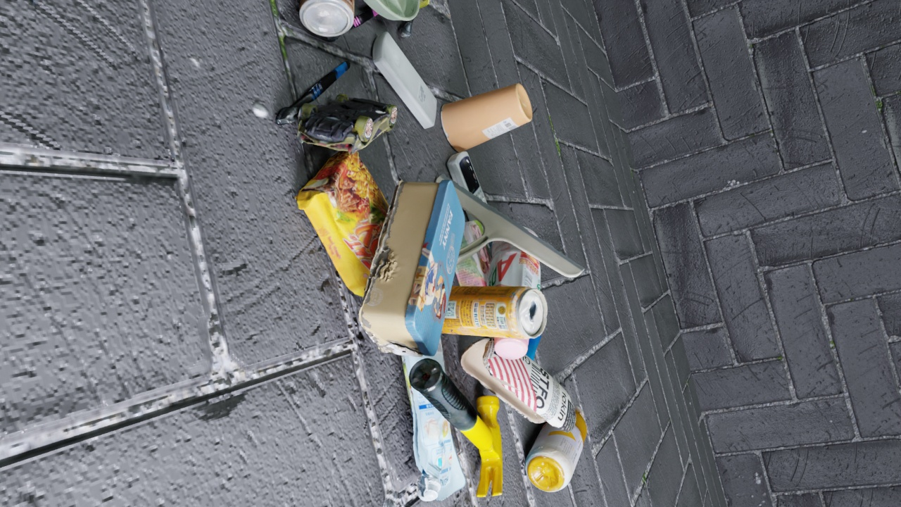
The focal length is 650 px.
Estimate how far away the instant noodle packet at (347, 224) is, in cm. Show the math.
Opposite edges: (300, 189), (364, 294)
True size across the line of sight ~ 12.6 cm
Apparent size = sqrt((364 - 300)**2 + (294 - 189)**2) = 123 px
Depth = focal length * true size / apparent size = 650 * 12.6 / 123 = 66.6 cm
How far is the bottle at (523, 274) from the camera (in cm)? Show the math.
Opposite edges: (515, 247), (511, 359)
True size across the line of sight ~ 16.7 cm
Apparent size = sqrt((515 - 511)**2 + (359 - 247)**2) = 112 px
Depth = focal length * true size / apparent size = 650 * 16.7 / 112 = 96.9 cm
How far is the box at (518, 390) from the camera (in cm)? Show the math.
Opposite edges: (471, 345), (574, 427)
True size across the line of sight ~ 16.8 cm
Apparent size = sqrt((574 - 471)**2 + (427 - 345)**2) = 132 px
Depth = focal length * true size / apparent size = 650 * 16.8 / 132 = 82.7 cm
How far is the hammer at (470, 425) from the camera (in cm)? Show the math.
Opposite edges: (421, 359), (501, 494)
True size across the line of sight ~ 17.1 cm
Apparent size = sqrt((501 - 421)**2 + (494 - 359)**2) = 157 px
Depth = focal length * true size / apparent size = 650 * 17.1 / 157 = 70.8 cm
